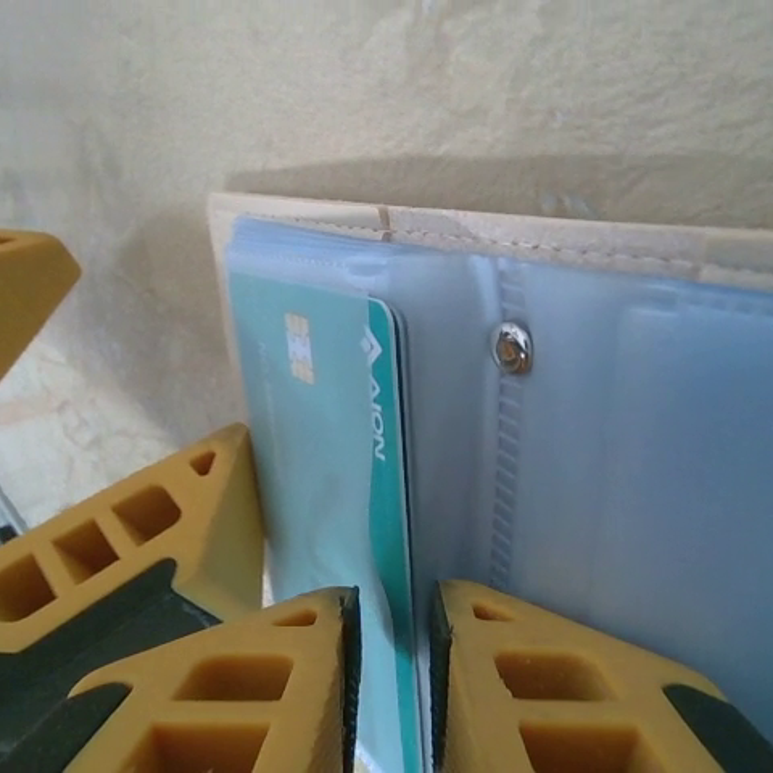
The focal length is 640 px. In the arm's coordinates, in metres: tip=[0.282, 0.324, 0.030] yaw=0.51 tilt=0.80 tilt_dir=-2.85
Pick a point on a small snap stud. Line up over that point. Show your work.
Small snap stud: pixel (514, 345)
Going straight down, the gripper lands at: (413, 600)
Error right in the image ≈ 0.010 m
Error up in the image ≈ 0.041 m
Image right, in the arm's axes = (cos(yaw), sin(yaw)) = (cos(0.51), sin(0.51)) = (0.873, 0.488)
Image up, in the arm's axes = (-sin(yaw), cos(yaw)) = (-0.488, 0.873)
Move = error right · image right + error up · image up = 0.010 · (0.873, 0.488) + 0.041 · (-0.488, 0.873) = (-0.011, 0.041) m
Target = tip + move = (0.282, 0.324) + (-0.011, 0.041) = (0.271, 0.365) m
Length of the move = √((-0.011)² + 0.041²) = 0.042 m
Lined up already (within 0.02 m)? 0.042 ≥ 0.02, so no
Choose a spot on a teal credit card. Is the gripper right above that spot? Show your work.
Teal credit card: pixel (313, 483)
Going straight down, the gripper lands at: (413, 600)
Error right in the image ≈ -0.026 m
Error up in the image ≈ 0.010 m
Image right, in the arm's axes = (cos(yaw), sin(yaw)) = (cos(0.51), sin(0.51)) = (0.873, 0.488)
Image up, in the arm's axes = (-sin(yaw), cos(yaw)) = (-0.488, 0.873)
Move = error right · image right + error up · image up = -0.026 · (0.873, 0.488) + 0.010 · (-0.488, 0.873) = (-0.028, -0.004) m
Target = tip + move = (0.282, 0.324) + (-0.028, -0.004) = (0.254, 0.320) m
Length of the move = √((-0.028)² + (-0.004)²) = 0.028 m
Lined up (within 0.02 m)? 0.028 ≥ 0.02, so no
